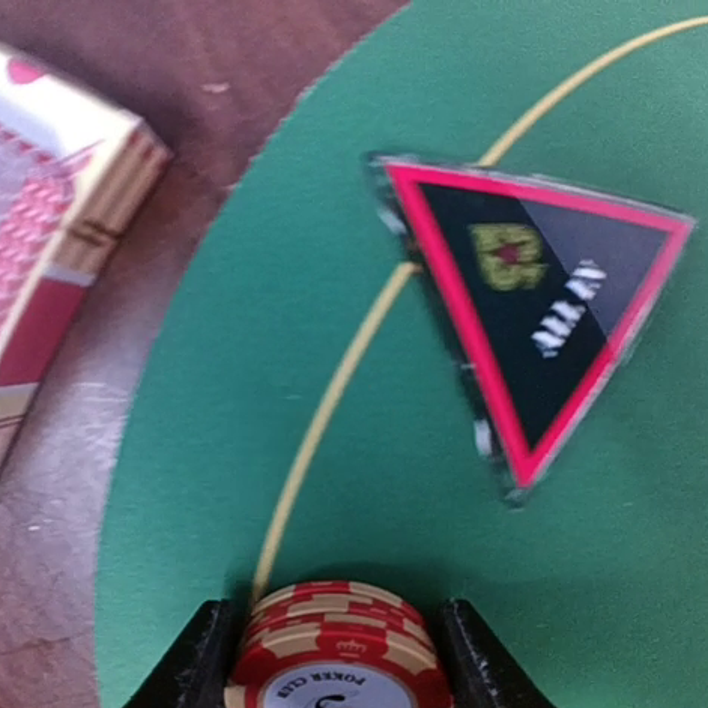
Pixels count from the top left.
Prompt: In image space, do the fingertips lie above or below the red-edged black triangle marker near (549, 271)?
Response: Below.

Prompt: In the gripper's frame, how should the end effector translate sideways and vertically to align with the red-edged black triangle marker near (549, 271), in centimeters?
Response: 3.7 centimeters right; 6.8 centimeters up.

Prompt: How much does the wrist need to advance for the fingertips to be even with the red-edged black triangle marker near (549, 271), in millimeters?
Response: 18 millimeters.

